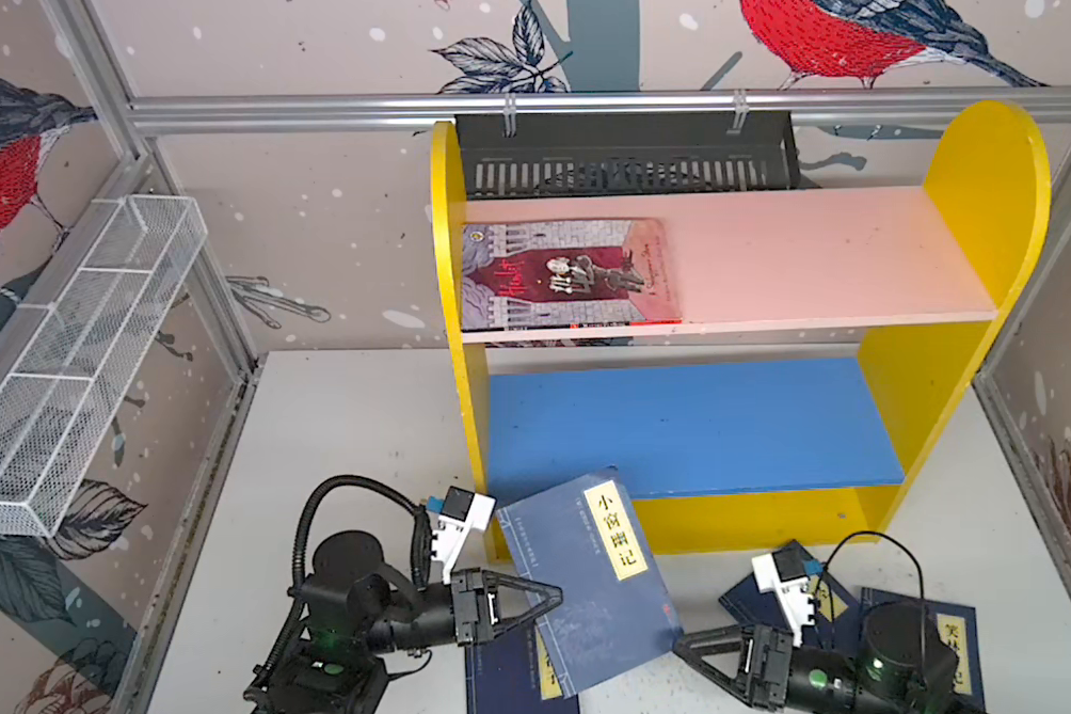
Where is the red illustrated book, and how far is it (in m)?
(516, 275), 0.717 m
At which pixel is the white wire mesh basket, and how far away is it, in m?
(101, 305), 0.854 m
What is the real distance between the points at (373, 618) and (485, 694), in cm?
27.6
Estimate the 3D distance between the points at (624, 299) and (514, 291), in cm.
10.0
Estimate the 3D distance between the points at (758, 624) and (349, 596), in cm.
34.1
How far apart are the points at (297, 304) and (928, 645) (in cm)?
98.9
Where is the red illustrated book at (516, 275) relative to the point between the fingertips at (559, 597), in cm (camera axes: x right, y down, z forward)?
-3.9, -30.1, -1.6
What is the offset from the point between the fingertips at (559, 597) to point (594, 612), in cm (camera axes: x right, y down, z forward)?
3.3, 1.4, -0.2
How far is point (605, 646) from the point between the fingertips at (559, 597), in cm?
6.2
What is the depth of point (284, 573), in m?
0.978
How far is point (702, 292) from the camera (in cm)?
71.7
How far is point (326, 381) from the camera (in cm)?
121.0
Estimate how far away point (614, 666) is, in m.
0.722
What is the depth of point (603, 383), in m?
0.998
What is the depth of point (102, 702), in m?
0.919
